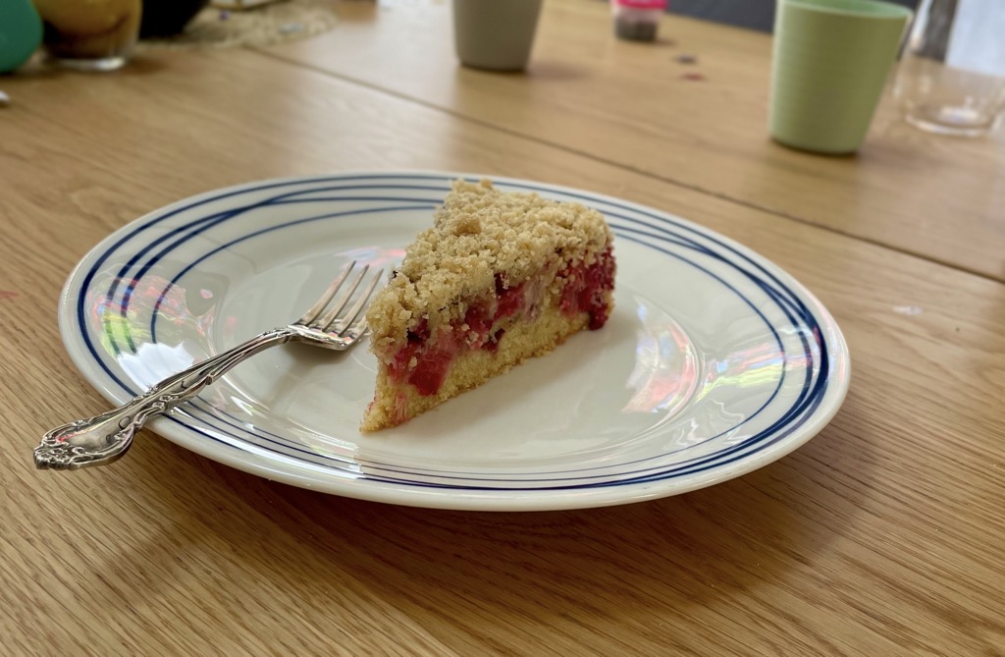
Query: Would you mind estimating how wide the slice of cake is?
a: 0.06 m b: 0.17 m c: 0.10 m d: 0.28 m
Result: a: 0.06 m
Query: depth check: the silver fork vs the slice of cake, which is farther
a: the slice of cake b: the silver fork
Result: a: the slice of cake
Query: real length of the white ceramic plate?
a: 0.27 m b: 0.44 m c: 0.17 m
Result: a: 0.27 m
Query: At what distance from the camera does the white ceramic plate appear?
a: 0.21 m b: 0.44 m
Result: b: 0.44 m
